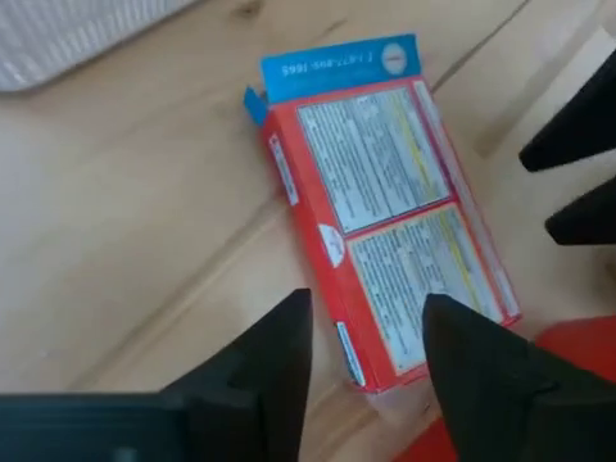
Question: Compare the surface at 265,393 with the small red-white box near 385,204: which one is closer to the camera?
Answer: The surface at 265,393 sits closer.

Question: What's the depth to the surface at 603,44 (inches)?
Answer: The surface at 603,44 sits about 11 inches away.

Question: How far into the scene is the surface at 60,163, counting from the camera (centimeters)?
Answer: 15 centimeters.

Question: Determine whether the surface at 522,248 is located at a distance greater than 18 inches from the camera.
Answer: No.

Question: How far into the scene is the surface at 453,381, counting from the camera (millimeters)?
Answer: Roughly 83 millimeters.

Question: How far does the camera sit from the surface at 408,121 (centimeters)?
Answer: 17 centimeters from the camera.

